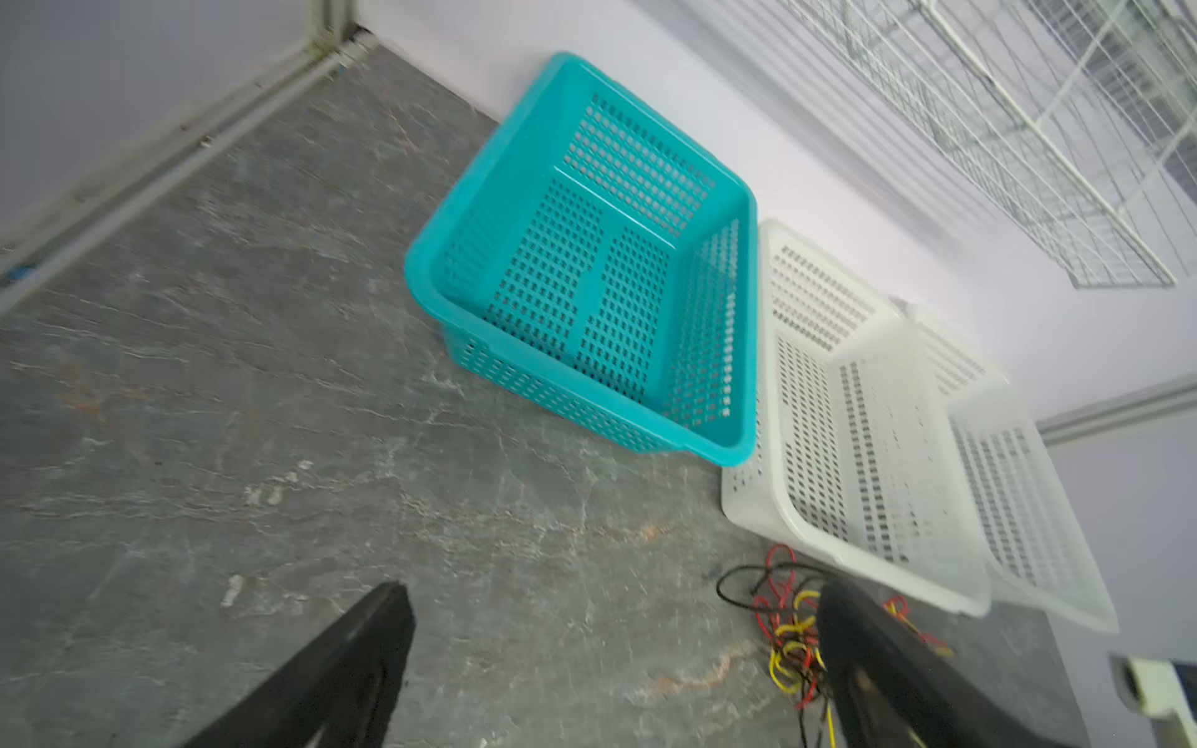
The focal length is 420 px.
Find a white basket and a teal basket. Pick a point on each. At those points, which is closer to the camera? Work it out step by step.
White basket: pixel (1045, 572), depth ≈ 53.4 cm
Teal basket: pixel (583, 253), depth ≈ 46.6 cm
Compare the depths: 46.6 < 53.4
Closer: teal basket
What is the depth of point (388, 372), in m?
0.31
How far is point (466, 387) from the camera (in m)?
0.34
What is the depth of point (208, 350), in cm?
26.6
